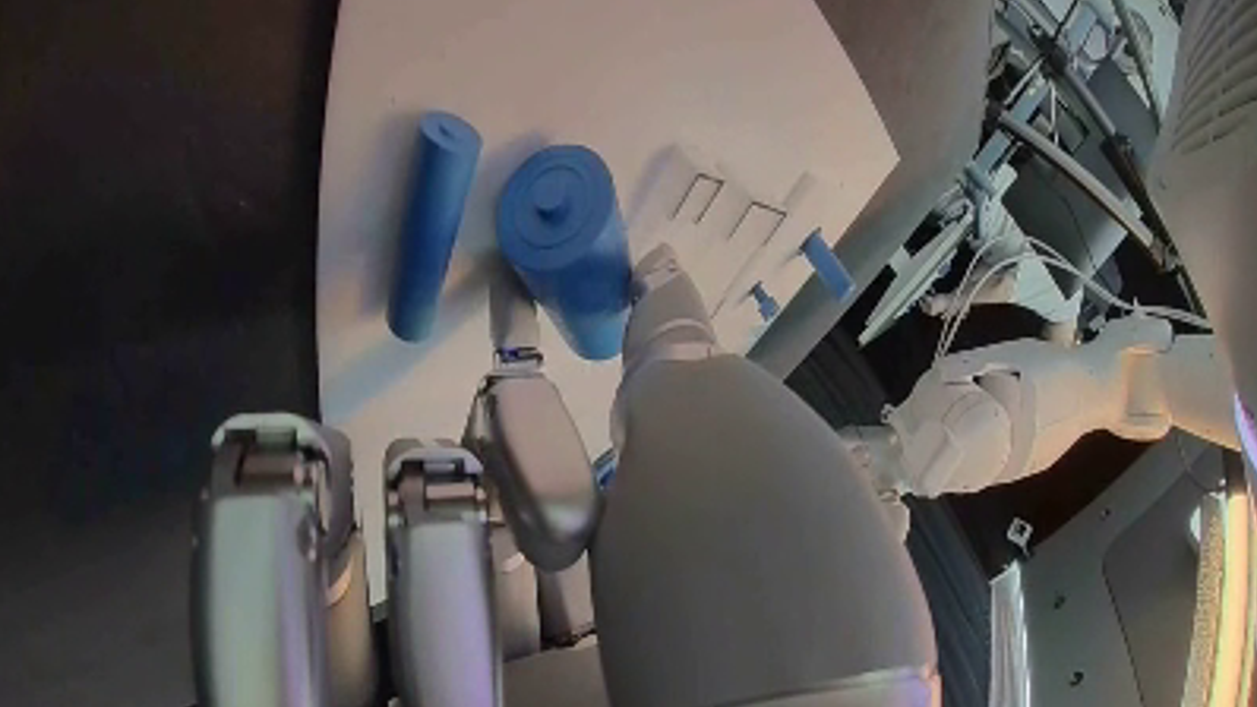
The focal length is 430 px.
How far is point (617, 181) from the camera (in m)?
0.136
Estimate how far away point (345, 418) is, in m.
0.134
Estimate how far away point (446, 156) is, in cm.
7.8
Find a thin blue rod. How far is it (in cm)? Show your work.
Location: (431, 222)
Edges: (408, 342), (453, 116)
Span in the image = sqrt((453 - 408)^2 + (342 - 116)^2) = 230 px
Actual span ≈ 4.9 cm
Distance from the camera = focal length * actual span / span in the image = 430 * 4.9 / 230 = 9.2 cm
